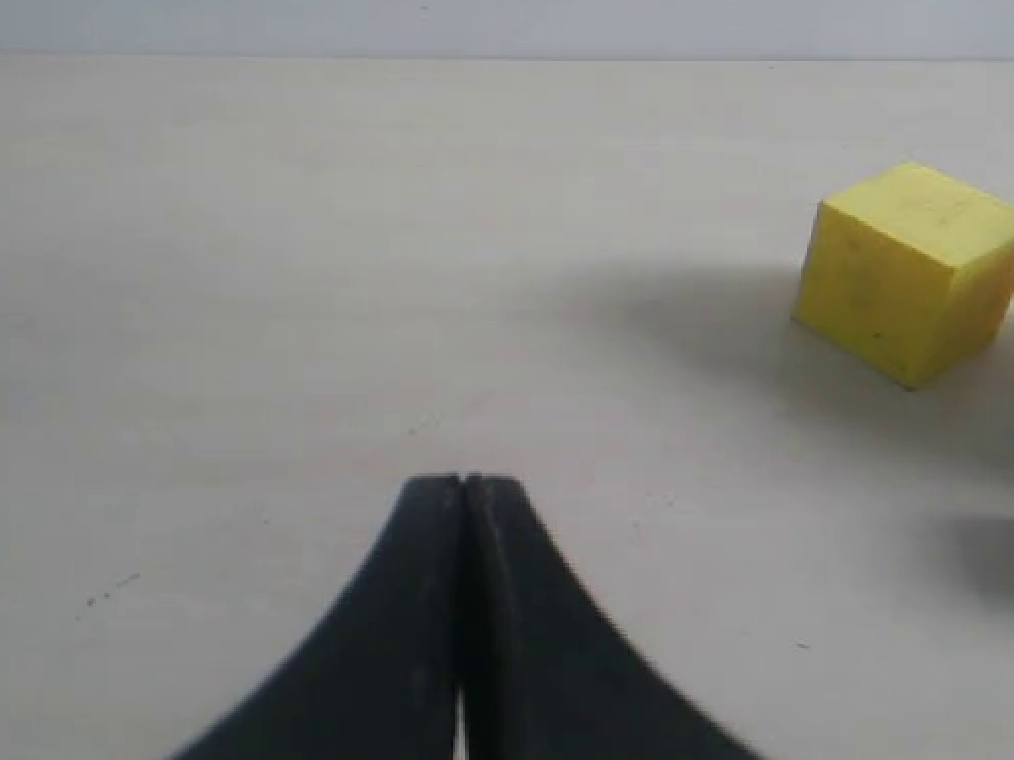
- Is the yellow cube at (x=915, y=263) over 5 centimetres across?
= yes
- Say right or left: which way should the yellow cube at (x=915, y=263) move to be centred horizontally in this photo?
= left
